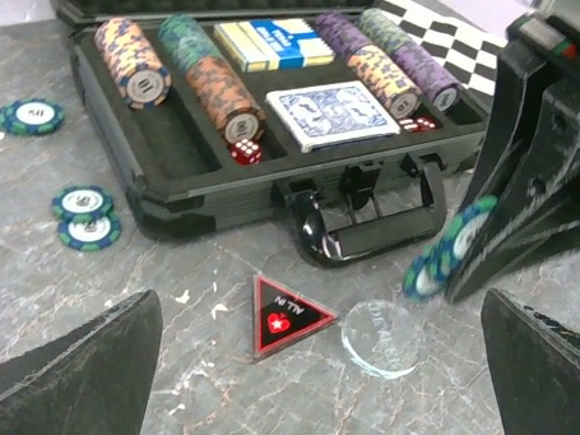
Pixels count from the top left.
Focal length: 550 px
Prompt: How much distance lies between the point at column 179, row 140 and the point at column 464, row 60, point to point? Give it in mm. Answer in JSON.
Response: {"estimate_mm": 424}

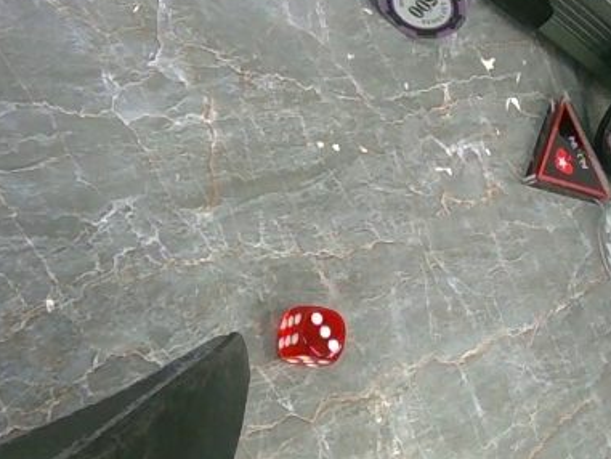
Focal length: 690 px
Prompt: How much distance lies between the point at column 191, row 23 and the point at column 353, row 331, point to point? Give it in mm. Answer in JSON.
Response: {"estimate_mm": 126}

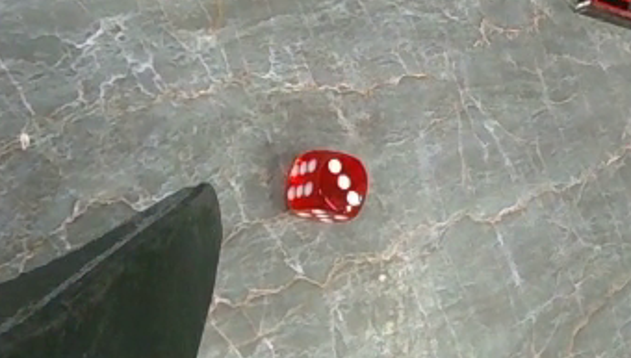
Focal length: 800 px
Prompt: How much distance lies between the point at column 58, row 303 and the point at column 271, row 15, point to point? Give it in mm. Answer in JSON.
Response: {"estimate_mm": 163}

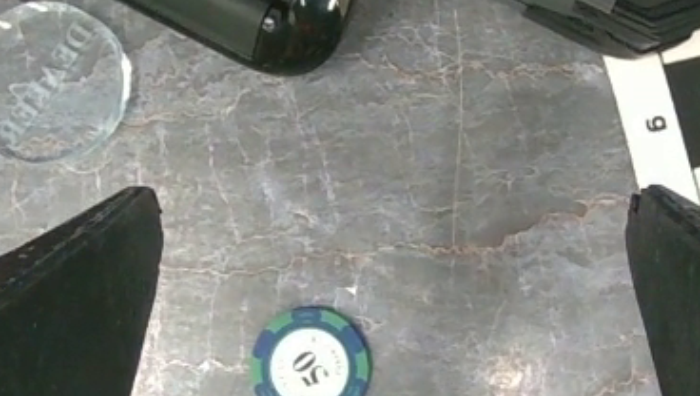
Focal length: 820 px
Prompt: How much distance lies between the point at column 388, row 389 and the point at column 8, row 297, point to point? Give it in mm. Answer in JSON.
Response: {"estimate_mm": 201}

